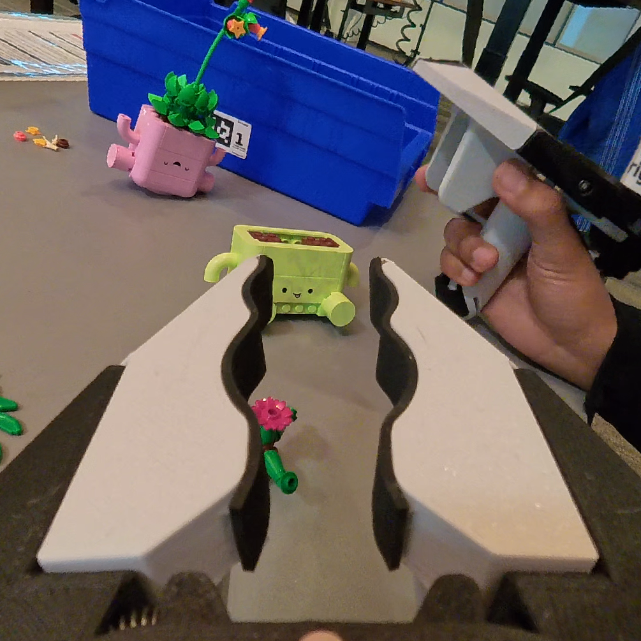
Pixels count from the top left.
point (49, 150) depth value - 38.0 cm.
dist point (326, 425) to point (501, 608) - 17.7 cm.
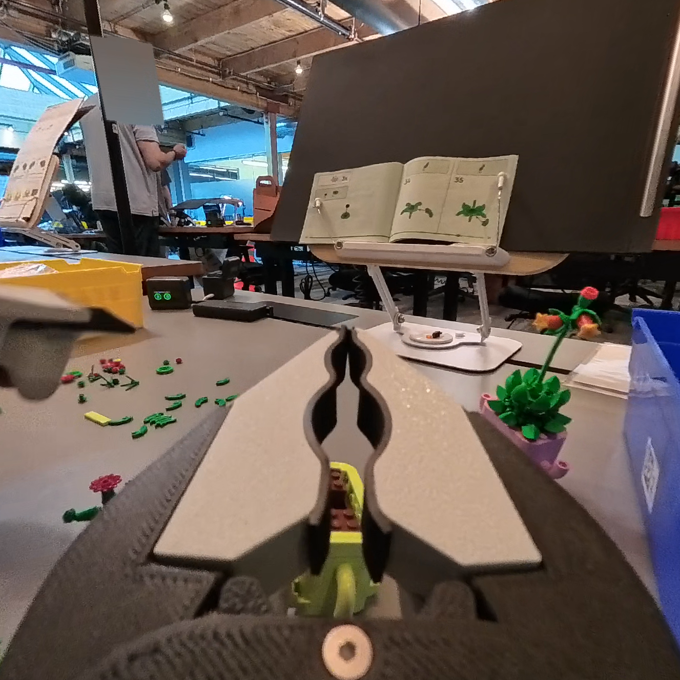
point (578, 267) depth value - 159.7 cm.
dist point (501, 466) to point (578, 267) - 178.9 cm.
